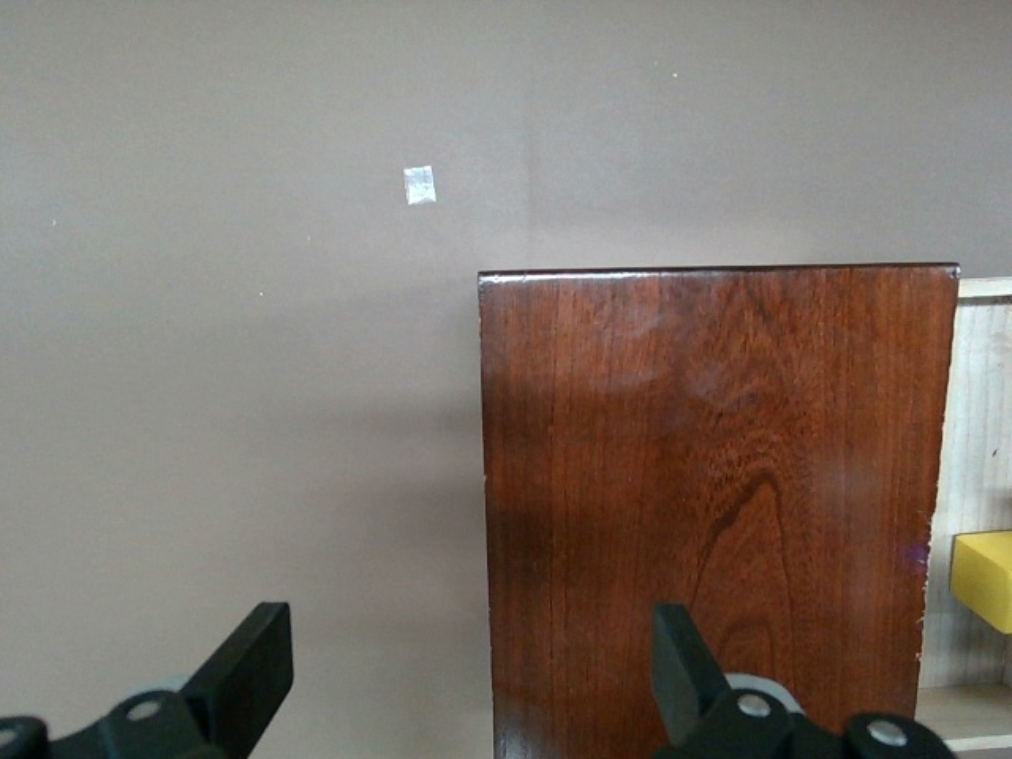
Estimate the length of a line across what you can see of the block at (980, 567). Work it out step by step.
Physical size ≈ 6.0 cm
Endpoints: (980, 532), (980, 619)
Size in pixels = 619 − 532 = 87 px
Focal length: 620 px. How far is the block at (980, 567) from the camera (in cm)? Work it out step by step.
Depth = focal length × physical size / size in pixels = 620 × 6.0 / 87 = 42.8 cm
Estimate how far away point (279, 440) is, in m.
0.547
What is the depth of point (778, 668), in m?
0.362
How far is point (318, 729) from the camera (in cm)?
59.8
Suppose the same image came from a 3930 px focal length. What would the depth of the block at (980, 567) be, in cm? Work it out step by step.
Depth = focal length × physical size / size in pixels = 3930 × 6.0 / 87 = 271.0 cm
